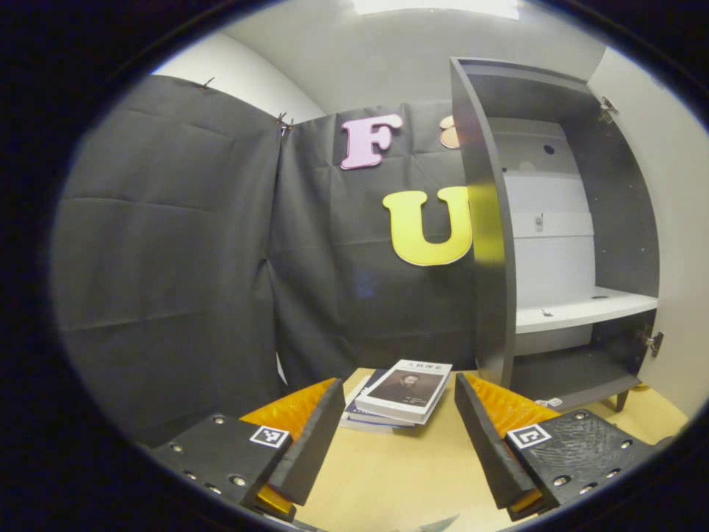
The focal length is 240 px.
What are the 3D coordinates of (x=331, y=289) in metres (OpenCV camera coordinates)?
(-0.090, 0.099, 0.885)

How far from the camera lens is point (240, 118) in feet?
2.656

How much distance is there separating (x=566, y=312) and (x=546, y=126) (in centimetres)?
71.8

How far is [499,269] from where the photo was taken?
0.316 metres

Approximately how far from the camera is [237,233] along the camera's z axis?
0.825 meters

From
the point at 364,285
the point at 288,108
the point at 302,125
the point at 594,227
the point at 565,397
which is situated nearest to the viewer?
the point at 565,397

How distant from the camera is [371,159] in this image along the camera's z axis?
0.905m

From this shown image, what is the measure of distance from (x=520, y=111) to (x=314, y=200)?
0.865 meters

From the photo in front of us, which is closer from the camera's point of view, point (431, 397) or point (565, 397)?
point (565, 397)

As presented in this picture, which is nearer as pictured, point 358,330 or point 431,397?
point 431,397

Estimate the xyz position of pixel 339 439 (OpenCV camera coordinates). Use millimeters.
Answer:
(-65, 479, 432)

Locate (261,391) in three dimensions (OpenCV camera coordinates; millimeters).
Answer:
(-396, 550, 766)

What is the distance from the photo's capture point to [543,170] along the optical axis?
0.481m

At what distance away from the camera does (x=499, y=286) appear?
1.056ft

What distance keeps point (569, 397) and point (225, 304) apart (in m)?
1.016

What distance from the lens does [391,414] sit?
0.417m

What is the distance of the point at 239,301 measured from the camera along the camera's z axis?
79.5 centimetres

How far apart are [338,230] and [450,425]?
0.818m

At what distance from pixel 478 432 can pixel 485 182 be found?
411mm

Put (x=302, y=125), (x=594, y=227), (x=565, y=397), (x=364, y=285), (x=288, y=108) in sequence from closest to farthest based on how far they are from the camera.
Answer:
(x=565, y=397), (x=594, y=227), (x=364, y=285), (x=302, y=125), (x=288, y=108)

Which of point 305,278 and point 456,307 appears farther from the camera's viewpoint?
point 305,278

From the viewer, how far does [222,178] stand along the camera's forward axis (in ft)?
2.541

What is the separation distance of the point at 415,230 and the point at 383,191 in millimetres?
227
